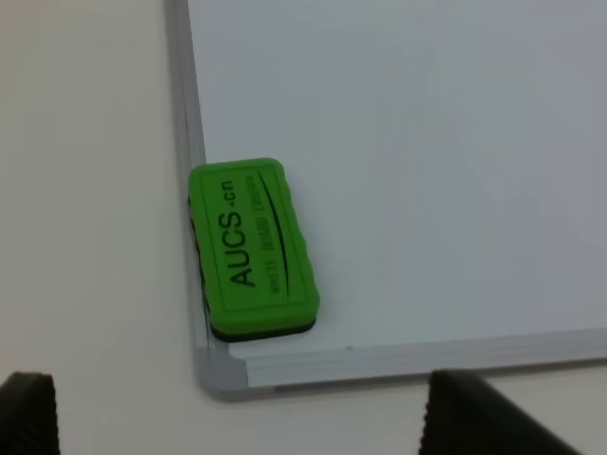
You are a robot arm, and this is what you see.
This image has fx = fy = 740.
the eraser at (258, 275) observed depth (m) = 0.40
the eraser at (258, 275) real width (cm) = 6
